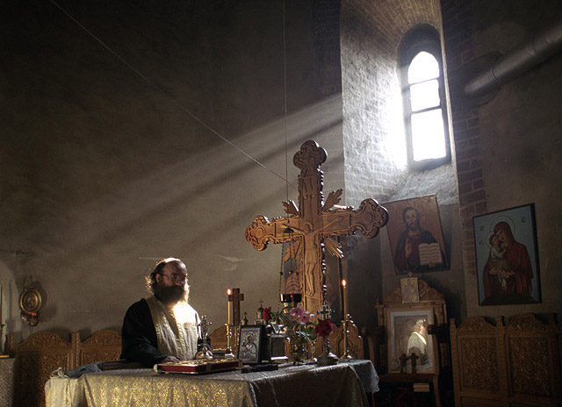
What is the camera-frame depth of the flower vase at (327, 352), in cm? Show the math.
Edge pixels: (327, 336), (327, 365)
True span parallel to the image plane: about 20.2 cm
Span in the image = 365 - 336 = 29 px
Focal length: about 540 px
Distance = focal length * true span / span in the image = 540 * 20.2 / 29 = 376.1 cm
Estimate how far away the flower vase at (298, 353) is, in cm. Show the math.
Edge pixels: (299, 342), (299, 365)
True span parallel to the image plane: about 15.9 cm
Span in the image = 365 - 342 = 23 px
Distance = focal length * true span / span in the image = 540 * 15.9 / 23 = 373.3 cm
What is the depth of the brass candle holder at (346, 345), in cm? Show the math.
Edge pixels: (345, 314), (350, 360)
True span parallel to the image plane: about 35.6 cm
Span in the image = sqrt((350 - 345)^2 + (360 - 314)^2) = 46 px
Distance = focal length * true span / span in the image = 540 * 35.6 / 46 = 417.9 cm
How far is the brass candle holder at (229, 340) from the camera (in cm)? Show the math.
Edge pixels: (229, 323), (229, 358)
True span parallel to the image plane: about 26.3 cm
Span in the image = 358 - 323 = 35 px
Distance = focal length * true span / span in the image = 540 * 26.3 / 35 = 405.8 cm
